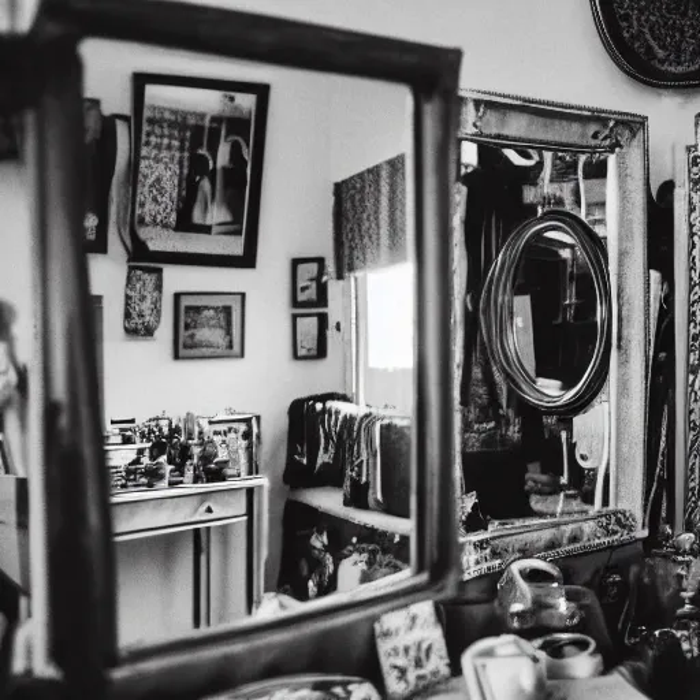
(1) Given the large mirror at <257, 343> and the ornate mirror frame at <621, 250>, return the one closer to the camera.
Solution: large mirror
(2) Along the viewing direction, how far away is the oval mirror at <551, 313> (m)? Digits only.
Solution: 1.81
(3) Work out how long the oval mirror frame at <505, 313> is. Report lengths in m. Digits only.
Solution: 0.30
